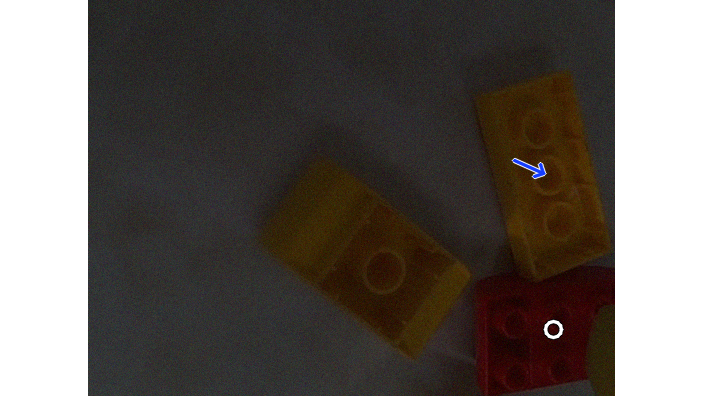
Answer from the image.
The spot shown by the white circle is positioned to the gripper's right.
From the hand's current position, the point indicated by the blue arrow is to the right.
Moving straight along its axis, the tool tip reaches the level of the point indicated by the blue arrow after 94 mm.
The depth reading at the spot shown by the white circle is 174 mm.
